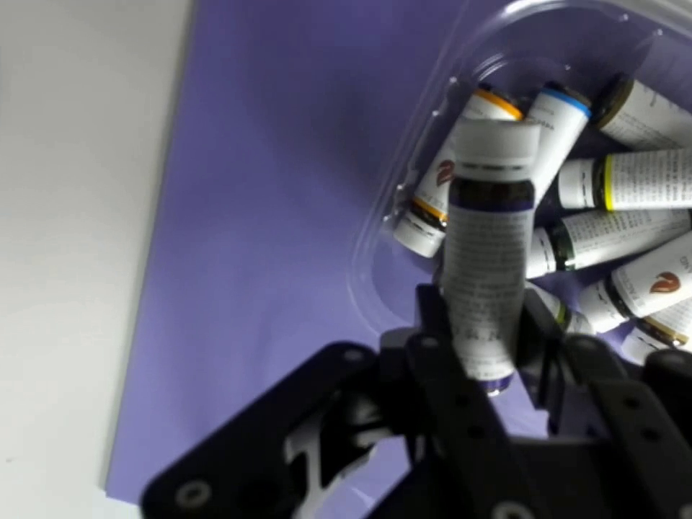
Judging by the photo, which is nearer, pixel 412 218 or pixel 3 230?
pixel 412 218

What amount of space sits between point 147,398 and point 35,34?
19.1 centimetres

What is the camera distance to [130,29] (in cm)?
25.4

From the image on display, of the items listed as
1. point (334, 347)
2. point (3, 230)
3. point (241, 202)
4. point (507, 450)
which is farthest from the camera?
point (3, 230)

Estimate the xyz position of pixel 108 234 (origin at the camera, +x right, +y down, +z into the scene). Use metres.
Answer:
(-0.121, -0.013, 0.281)

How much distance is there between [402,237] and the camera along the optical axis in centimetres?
24.3

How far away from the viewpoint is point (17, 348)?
0.30m

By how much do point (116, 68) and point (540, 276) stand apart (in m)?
0.22

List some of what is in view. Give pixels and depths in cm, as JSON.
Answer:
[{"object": "white cap", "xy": [497, 146], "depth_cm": 13.4}, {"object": "purple mat", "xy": [264, 217], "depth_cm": 26.7}]

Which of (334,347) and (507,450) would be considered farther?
(334,347)

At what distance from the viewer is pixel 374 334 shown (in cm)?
27.4

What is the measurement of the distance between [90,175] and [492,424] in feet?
0.82

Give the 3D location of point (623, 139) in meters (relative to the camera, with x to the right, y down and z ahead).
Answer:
(0.120, -0.052, 0.222)

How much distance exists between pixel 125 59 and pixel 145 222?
7.8 cm

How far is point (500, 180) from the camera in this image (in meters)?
0.14

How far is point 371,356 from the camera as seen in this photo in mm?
124

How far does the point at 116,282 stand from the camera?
28.7 centimetres

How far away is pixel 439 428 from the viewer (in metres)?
0.09
